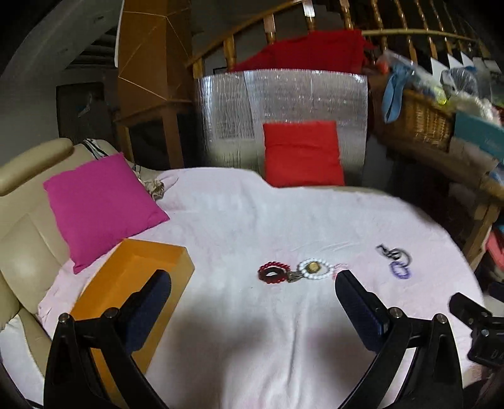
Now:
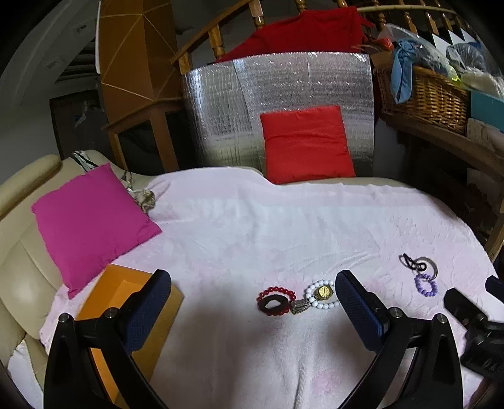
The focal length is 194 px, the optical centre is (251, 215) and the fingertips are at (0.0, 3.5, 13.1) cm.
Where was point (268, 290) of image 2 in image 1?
[268, 264]
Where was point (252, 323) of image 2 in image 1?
[254, 289]
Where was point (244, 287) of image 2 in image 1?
[247, 261]
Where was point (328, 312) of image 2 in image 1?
[317, 281]
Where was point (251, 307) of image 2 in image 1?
[253, 277]
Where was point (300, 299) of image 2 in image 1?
[294, 271]
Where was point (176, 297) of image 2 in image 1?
[186, 270]
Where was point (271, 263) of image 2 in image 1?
[270, 245]
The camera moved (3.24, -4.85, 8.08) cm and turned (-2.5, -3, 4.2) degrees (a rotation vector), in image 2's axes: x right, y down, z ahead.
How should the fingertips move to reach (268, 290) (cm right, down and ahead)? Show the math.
In image 1: (268, 264)
Lens distortion: too large to triangulate
Depth by eye ≈ 32.0 cm
Right of the camera ≈ 3.1 cm
Down from the camera ≈ 13.1 cm
From the fingertips = (right, down, depth) - fingertips = (3.1, 13.1, 32.0) - (0.0, 3.5, 13.1) = (3.1, 9.6, 18.9) cm
Is that point where the fingertips would close? no
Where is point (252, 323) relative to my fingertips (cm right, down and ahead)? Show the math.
In image 1: (254, 289)
Lens distortion: too large to triangulate
Depth by eye ≈ 27.3 cm
Right of the camera ≈ 0.2 cm
Down from the camera ≈ 17.1 cm
From the fingertips = (right, down, depth) - fingertips = (0.2, 17.1, 27.3) - (0.0, 3.5, 13.1) = (0.2, 13.6, 14.2) cm
Is that point where the fingertips would close? no
